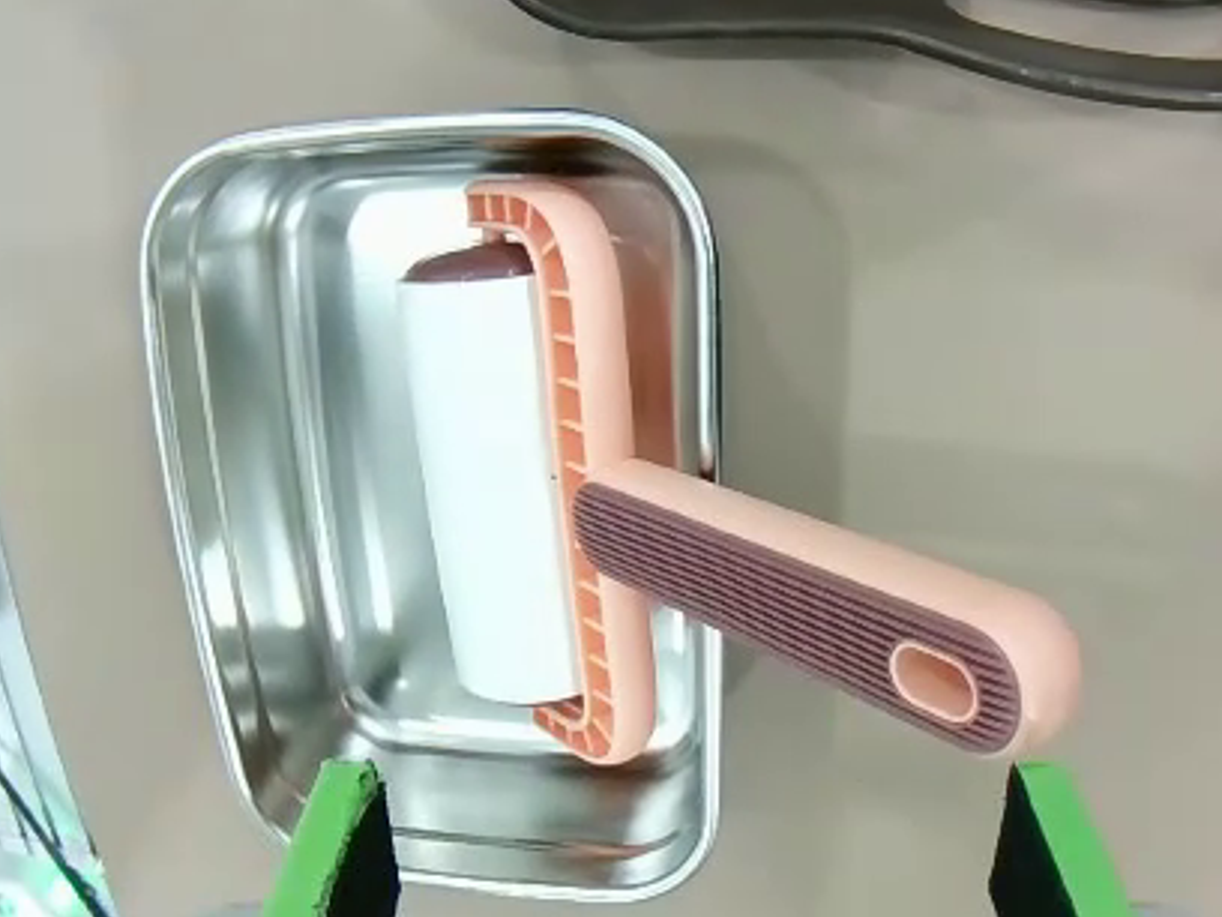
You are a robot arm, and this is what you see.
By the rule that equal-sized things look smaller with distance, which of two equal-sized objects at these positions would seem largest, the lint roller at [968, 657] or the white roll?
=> the lint roller
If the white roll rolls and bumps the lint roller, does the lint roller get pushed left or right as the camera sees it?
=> right
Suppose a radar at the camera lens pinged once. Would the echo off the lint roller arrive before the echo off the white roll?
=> yes
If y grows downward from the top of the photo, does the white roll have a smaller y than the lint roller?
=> yes
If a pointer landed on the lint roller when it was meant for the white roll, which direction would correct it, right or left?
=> left
